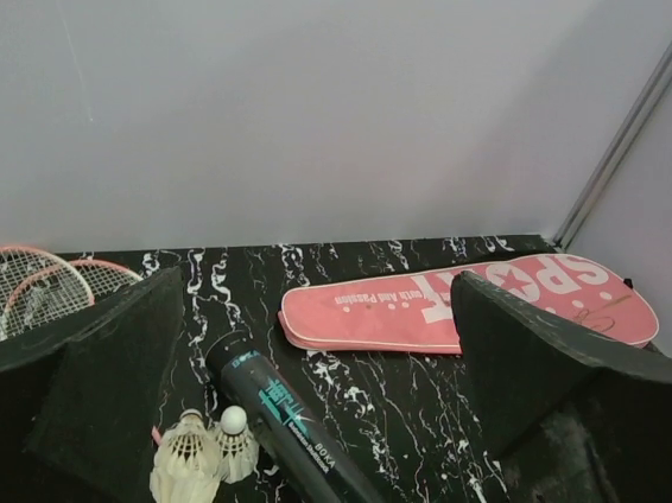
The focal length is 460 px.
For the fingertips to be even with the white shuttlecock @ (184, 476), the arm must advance 2 cm.
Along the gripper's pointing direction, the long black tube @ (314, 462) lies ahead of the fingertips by 4 cm.
